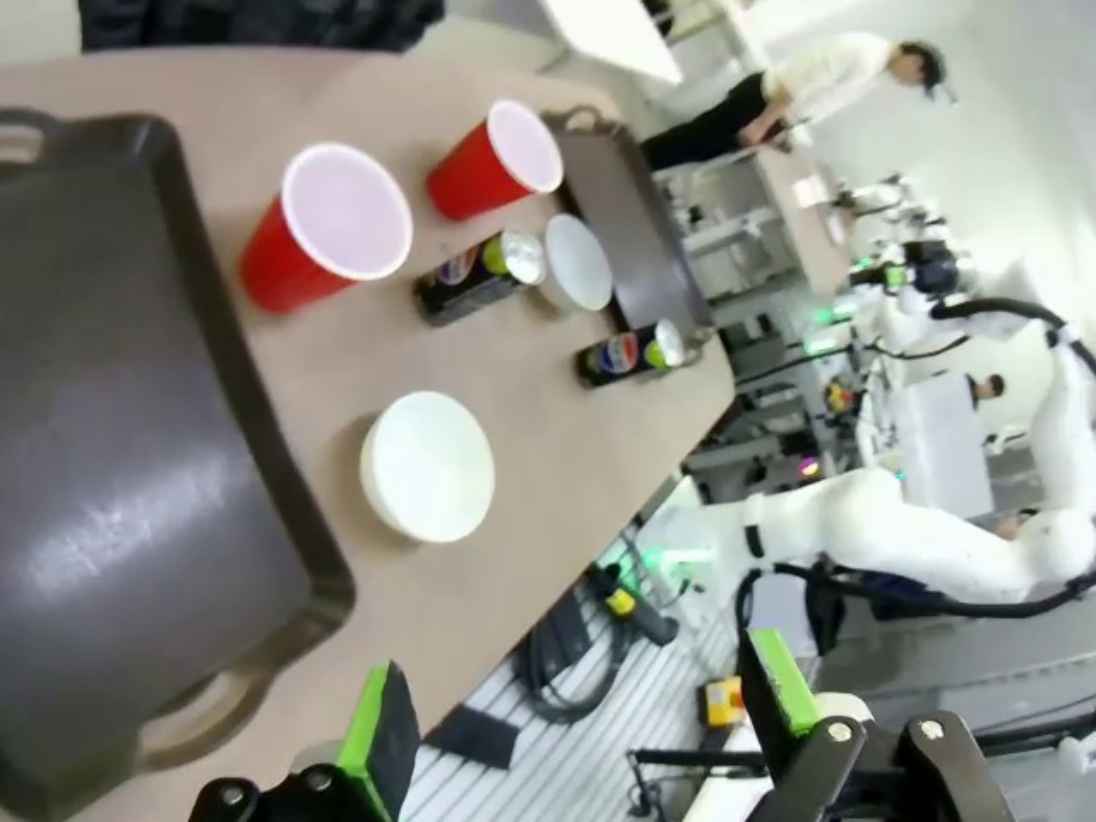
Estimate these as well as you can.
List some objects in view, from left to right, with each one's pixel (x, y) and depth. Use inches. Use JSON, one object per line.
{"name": "dark brown tray", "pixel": [165, 552], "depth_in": 12.7}
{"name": "red plastic cup", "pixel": [338, 220], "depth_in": 16.4}
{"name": "white bowl", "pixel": [427, 464], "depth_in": 17.7}
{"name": "red plastic cup", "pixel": [511, 154], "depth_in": 20.5}
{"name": "black soda can", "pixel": [511, 261], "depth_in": 18.5}
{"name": "white bowl", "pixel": [579, 274], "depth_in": 26.5}
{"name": "dark brown tray", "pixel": [608, 180], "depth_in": 34.8}
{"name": "black soda can", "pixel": [658, 346], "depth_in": 24.8}

